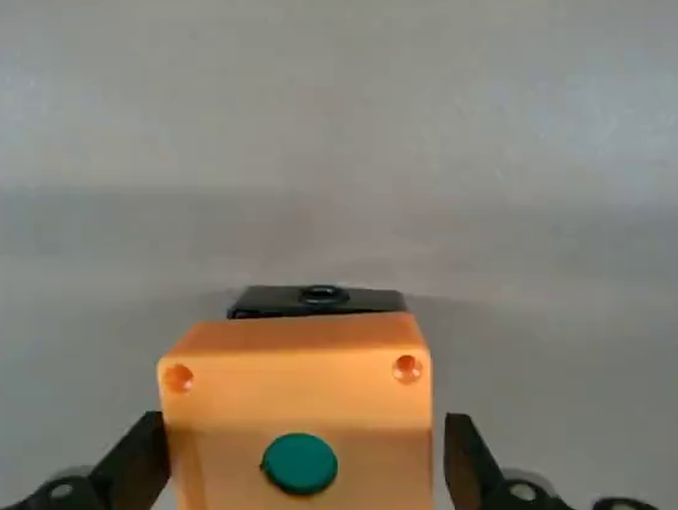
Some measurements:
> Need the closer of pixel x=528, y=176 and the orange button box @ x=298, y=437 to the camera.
the orange button box @ x=298, y=437
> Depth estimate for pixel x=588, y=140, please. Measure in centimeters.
19.4 centimeters
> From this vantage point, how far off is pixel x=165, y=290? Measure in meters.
0.208 meters
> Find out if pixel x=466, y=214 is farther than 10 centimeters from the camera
yes
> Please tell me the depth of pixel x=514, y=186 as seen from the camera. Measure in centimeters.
19.8 centimeters
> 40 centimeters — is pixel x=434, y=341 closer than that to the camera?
yes
